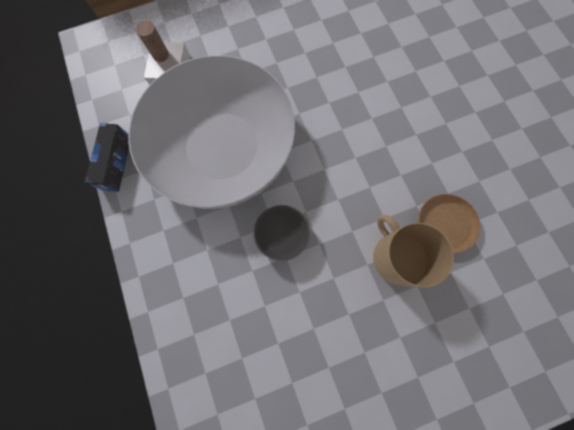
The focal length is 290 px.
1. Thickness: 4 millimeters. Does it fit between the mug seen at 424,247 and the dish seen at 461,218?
yes
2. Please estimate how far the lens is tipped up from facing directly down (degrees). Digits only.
13
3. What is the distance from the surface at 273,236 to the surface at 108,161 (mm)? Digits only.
288
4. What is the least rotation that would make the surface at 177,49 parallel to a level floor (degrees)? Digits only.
0
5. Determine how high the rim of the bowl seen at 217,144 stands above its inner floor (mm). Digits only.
64
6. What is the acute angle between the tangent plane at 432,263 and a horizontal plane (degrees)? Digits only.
89
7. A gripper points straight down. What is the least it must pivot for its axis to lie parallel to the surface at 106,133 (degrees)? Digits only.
90
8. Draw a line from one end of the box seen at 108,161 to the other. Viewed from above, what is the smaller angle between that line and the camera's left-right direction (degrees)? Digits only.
85
